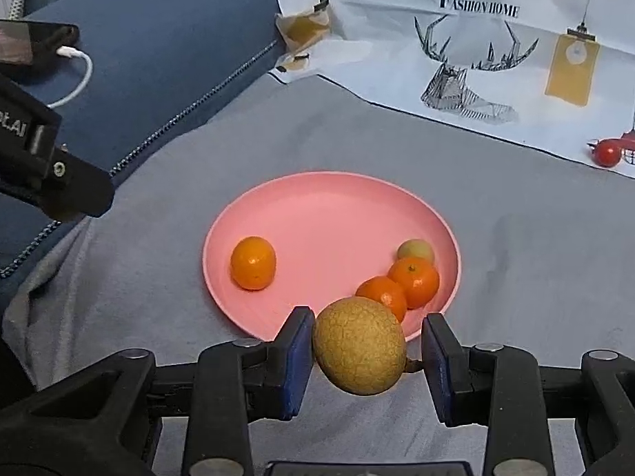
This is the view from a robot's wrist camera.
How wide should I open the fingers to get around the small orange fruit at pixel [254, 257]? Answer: Best guess: 35 mm.
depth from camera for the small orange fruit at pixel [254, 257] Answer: Maybe 375 mm.
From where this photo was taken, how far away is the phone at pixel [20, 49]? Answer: 343 mm, roughly.
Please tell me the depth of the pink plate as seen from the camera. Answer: It's about 444 mm away.
